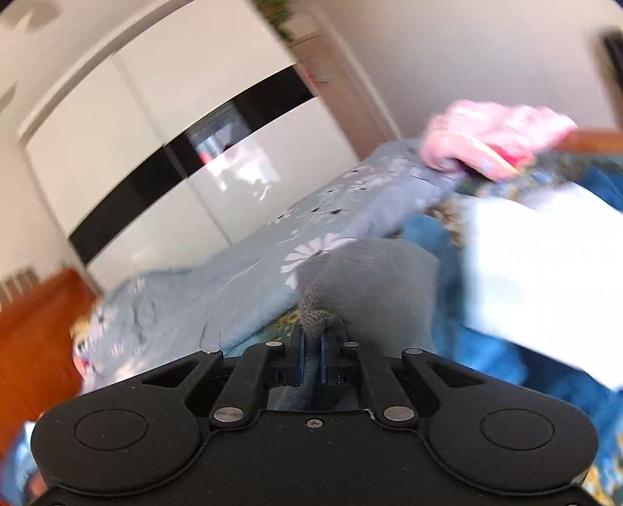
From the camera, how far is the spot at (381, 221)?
0.617 m
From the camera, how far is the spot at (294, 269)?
0.641 m
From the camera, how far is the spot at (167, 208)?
1.718 m
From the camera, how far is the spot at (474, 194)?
0.559 m
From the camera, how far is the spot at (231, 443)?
0.047 m
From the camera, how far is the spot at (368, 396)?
0.066 m
